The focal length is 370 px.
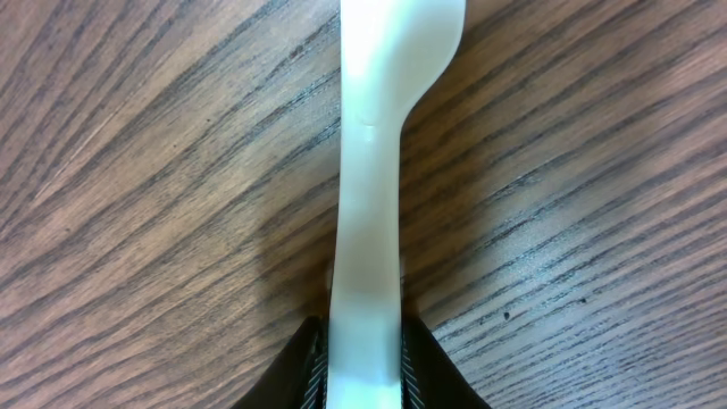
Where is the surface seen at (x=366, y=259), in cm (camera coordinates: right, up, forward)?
(0.1, -1.3, 8.7)

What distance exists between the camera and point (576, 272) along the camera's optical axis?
0.085m

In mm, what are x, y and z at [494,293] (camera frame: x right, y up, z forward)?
(33, -22, 89)

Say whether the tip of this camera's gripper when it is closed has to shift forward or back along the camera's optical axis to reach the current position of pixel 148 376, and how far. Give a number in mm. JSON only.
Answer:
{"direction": "forward", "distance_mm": 18}

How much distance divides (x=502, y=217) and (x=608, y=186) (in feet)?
0.072

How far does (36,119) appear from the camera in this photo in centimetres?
8.6

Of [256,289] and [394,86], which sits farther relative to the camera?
[256,289]

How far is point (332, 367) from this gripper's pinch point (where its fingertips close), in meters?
0.011

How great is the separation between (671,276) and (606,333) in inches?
0.78

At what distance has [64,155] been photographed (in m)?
0.088

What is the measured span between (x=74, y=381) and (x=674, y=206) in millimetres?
173

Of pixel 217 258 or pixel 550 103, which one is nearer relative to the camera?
pixel 550 103

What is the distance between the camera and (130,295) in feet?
0.335

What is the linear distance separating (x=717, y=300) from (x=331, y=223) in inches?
3.55

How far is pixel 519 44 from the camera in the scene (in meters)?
0.069

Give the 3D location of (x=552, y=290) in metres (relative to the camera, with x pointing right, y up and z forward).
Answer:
(0.046, -0.021, 0.087)

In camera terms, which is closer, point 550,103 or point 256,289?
point 550,103

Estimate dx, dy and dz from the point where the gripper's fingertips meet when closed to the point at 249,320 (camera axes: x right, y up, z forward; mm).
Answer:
(-30, 3, 6)

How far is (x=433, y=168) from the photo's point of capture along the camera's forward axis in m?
0.080

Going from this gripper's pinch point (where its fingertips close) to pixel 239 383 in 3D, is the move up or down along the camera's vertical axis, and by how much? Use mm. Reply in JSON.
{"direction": "down", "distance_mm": 19}

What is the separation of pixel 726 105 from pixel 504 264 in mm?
51

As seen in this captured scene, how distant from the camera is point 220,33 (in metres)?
0.074

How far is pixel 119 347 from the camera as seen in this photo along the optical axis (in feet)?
0.361

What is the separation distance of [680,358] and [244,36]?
126mm

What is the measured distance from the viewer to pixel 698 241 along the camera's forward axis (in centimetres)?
7.9
